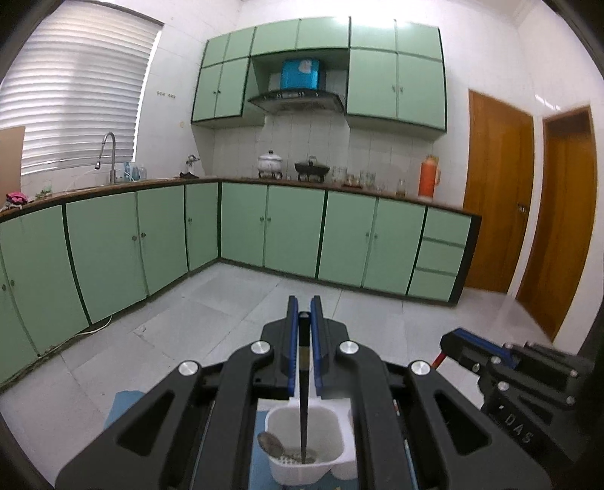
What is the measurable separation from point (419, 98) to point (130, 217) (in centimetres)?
207.5

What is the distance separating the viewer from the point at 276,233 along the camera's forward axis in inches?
72.06

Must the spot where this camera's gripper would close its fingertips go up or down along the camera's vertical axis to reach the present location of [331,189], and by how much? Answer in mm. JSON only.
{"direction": "up", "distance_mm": 442}

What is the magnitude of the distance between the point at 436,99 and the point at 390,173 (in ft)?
2.713

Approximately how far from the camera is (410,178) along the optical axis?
6.174 ft

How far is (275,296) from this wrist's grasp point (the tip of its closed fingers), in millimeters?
1519

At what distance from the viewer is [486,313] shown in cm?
145.9

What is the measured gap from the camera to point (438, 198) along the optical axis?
6.052 feet

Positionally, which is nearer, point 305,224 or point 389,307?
point 389,307

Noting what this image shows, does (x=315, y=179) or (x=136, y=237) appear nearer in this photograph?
(x=136, y=237)

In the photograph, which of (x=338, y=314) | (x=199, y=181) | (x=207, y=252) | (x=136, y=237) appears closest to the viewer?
(x=136, y=237)

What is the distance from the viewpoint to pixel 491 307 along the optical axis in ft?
5.113

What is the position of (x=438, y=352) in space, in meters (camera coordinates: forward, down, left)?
(1.069, 0.609, -0.778)

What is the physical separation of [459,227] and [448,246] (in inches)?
6.41

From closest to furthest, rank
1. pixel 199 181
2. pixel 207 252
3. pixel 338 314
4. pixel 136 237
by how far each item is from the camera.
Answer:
1. pixel 136 237
2. pixel 338 314
3. pixel 199 181
4. pixel 207 252

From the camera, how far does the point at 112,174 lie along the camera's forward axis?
1151 mm

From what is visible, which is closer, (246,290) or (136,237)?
(136,237)

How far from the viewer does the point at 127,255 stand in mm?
1068

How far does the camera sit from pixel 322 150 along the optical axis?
6.726ft

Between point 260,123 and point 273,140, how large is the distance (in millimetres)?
229

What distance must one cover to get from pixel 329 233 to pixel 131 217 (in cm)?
134.1

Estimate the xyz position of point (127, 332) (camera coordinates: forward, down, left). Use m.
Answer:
(0.948, 0.473, 0.979)

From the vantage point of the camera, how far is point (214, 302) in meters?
1.431

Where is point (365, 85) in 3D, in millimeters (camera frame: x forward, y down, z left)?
(1380, -1213, -469)

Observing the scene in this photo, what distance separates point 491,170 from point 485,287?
1.211 m

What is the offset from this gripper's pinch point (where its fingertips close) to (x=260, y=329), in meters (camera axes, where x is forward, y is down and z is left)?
(1.094, 0.425, 0.240)

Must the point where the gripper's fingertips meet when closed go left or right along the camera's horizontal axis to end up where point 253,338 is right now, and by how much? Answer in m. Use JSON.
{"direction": "left", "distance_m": 0.261}
